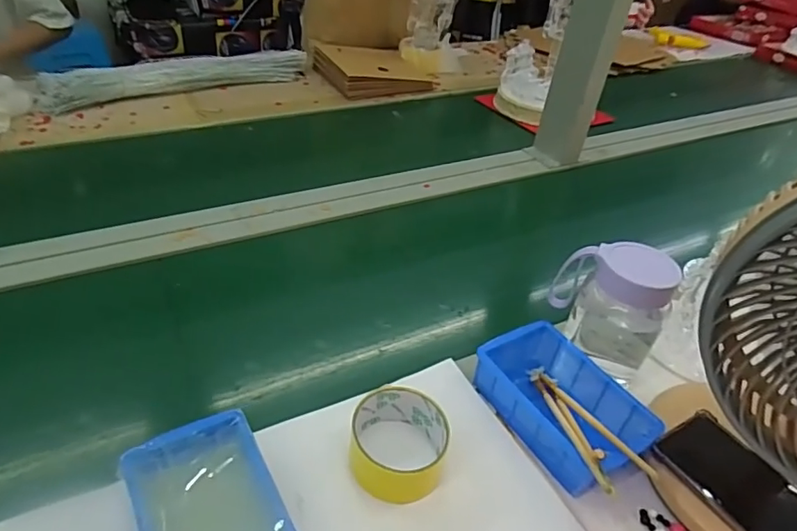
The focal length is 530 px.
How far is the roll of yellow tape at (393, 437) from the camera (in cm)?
45.7
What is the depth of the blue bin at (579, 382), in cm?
49.5
